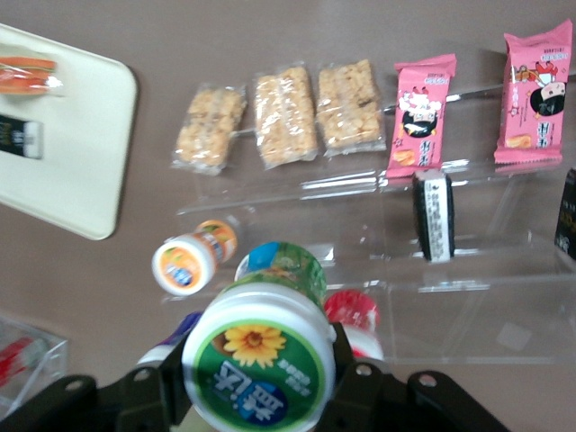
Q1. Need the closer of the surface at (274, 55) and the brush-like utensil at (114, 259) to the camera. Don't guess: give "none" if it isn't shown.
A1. none

